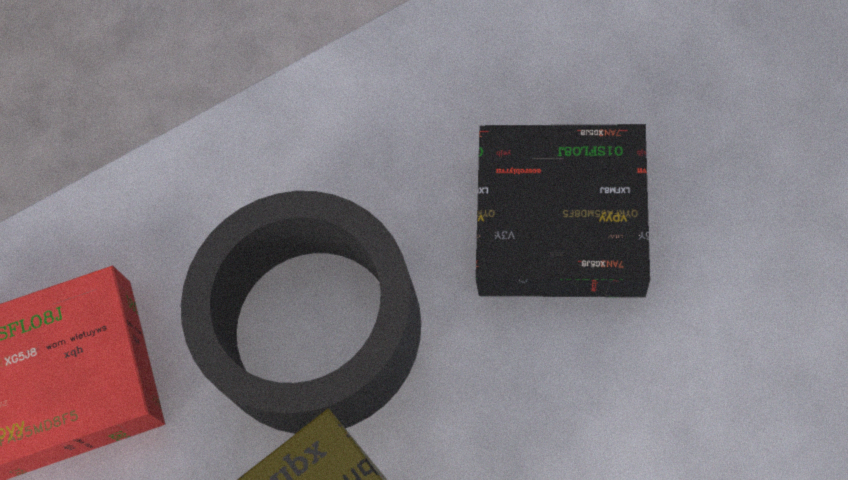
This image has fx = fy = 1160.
In the actual world, pixel x=841, y=368 is how far from the box seen at x=562, y=211? In cm, please. A rough figure will do. Return JSON.
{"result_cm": 14}

In the actual world, pixel x=613, y=172 is how far from pixel x=382, y=338? In cm, please. A rough figure will do. Return JSON.
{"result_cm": 13}

In the actual world, pixel x=283, y=264 is how far from pixel x=8, y=303? In cm, please. A rough figure will do. Return JSON.
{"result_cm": 13}

